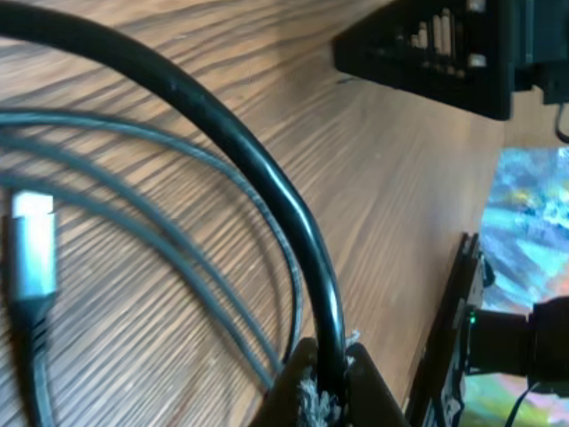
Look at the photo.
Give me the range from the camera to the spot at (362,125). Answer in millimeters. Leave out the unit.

297

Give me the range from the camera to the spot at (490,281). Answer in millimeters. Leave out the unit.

582

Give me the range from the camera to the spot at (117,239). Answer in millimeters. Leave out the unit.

149

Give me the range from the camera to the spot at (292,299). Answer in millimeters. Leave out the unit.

236

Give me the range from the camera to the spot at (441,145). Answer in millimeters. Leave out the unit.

463

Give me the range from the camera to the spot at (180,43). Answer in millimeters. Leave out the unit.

165

